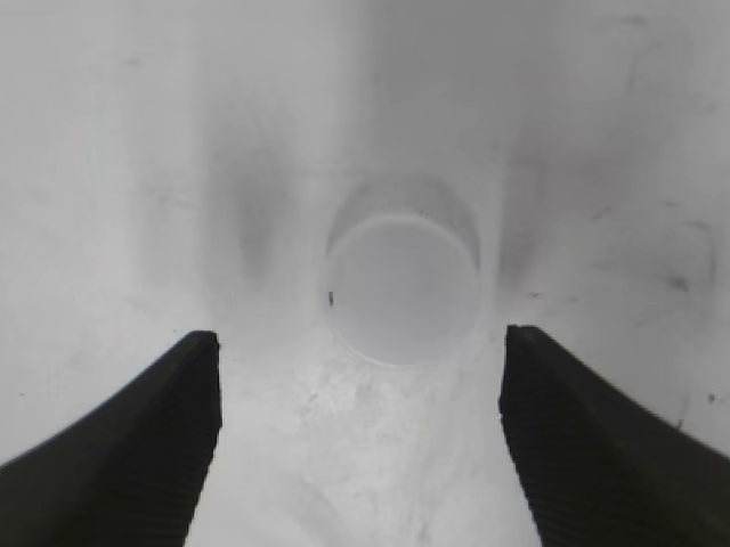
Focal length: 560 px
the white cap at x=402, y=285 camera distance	14.4 cm
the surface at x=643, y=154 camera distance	13.0 cm
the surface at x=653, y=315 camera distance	14.0 cm
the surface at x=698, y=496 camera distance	6.3 cm
